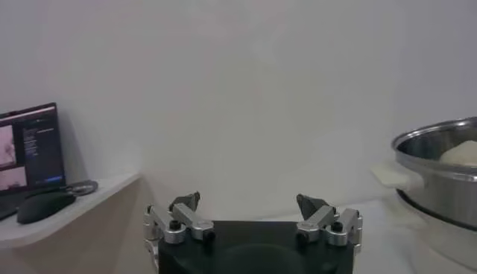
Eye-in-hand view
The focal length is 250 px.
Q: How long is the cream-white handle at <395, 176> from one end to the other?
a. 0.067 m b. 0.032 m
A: a
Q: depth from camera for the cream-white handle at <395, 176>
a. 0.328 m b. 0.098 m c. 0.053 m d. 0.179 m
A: a
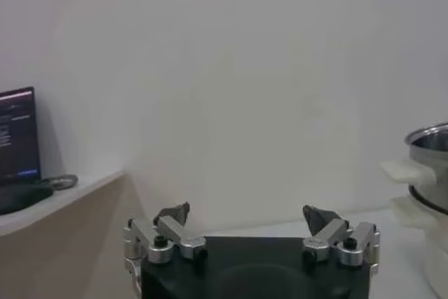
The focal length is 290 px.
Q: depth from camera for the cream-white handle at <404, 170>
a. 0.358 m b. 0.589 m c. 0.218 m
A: a
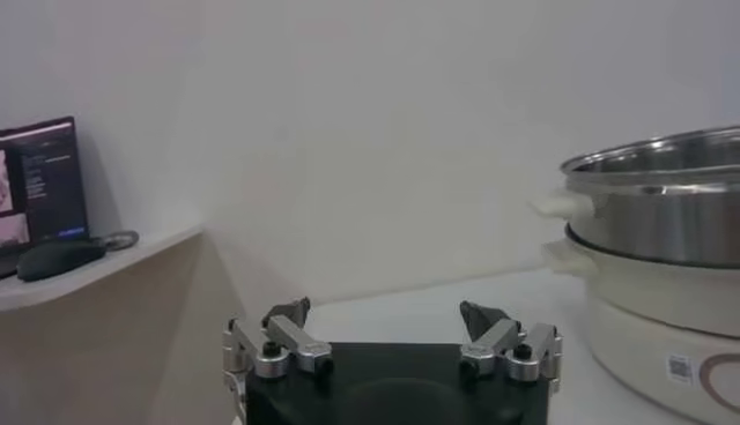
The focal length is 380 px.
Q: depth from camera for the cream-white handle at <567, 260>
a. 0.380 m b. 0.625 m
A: a
